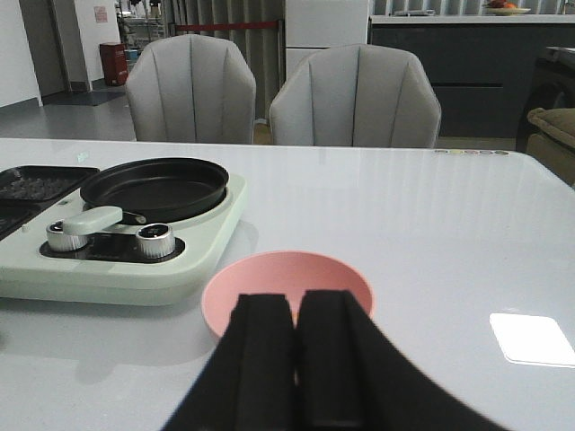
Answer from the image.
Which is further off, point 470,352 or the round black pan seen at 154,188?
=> The round black pan seen at 154,188.
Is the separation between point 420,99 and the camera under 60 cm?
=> No.
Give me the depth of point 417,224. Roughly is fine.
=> About 58 cm.
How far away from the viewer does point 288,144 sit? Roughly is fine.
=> About 130 cm.
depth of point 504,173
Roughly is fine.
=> About 75 cm.
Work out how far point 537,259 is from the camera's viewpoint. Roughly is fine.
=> About 49 cm.
